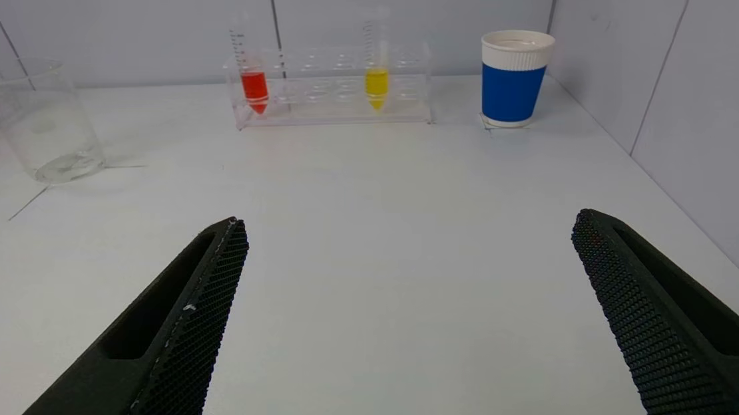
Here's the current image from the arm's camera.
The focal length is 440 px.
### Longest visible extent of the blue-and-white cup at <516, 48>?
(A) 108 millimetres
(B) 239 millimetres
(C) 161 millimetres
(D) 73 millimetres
A

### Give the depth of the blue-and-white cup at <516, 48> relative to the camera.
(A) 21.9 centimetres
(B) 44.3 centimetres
B

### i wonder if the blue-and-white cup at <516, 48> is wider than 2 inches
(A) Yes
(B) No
A

